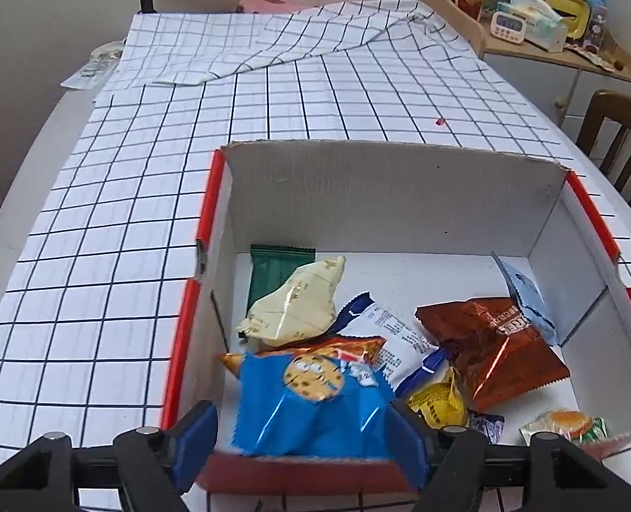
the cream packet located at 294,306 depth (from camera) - 25cm
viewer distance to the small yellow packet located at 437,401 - 24cm
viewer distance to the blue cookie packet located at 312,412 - 16cm
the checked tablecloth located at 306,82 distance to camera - 62cm
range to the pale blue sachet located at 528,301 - 28cm
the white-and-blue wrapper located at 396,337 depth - 29cm
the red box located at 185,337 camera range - 19cm
